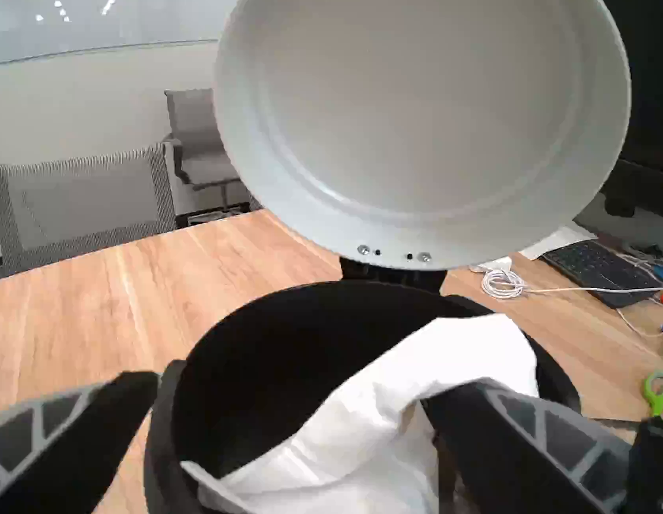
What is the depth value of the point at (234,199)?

Estimated at 2.529 m.

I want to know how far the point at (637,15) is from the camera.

I'd say 0.595 m.

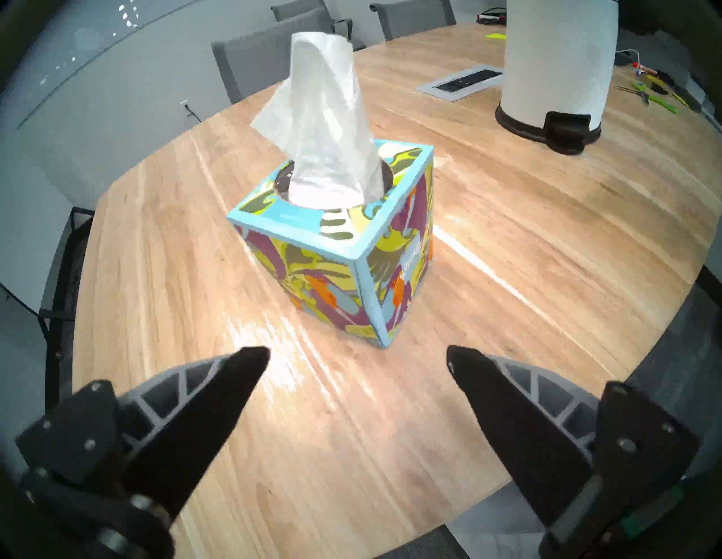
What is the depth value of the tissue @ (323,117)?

Estimated at 0.143 m.

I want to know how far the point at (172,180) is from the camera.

I'd say 0.541 m.

